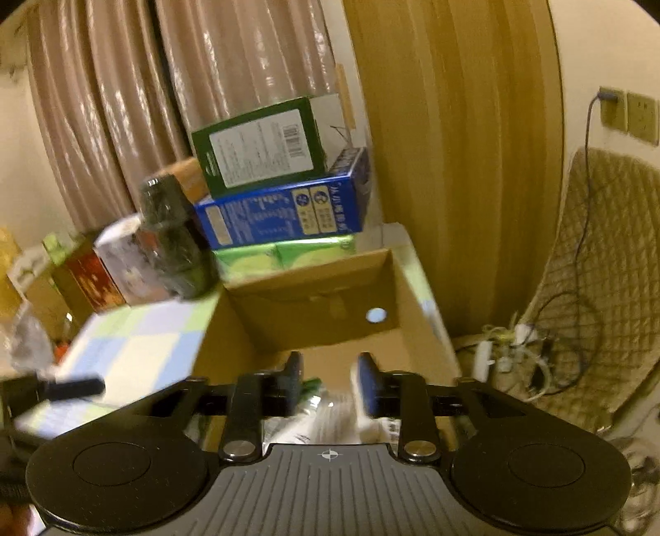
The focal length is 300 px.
**Range to the cardboard box seen at 309,272?**
36.2 cm

**Taking depth into account, what's the distance between the spot at 160,177 and the cardboard box seen at 309,272?**
35.0 cm

**Of the spot at 160,177 and the spot at 186,142, which lies nearer to the camera?**
the spot at 160,177

**I'm trying to figure out if the spot at 153,97 or the spot at 496,375 is closer to the camera. Which?**
the spot at 496,375

**What's the length of the vector from the spot at 393,390 to the spot at 496,375?**
70.7 cm

**Which sits further from the lens, the spot at 273,56 or the spot at 393,390?**
the spot at 273,56

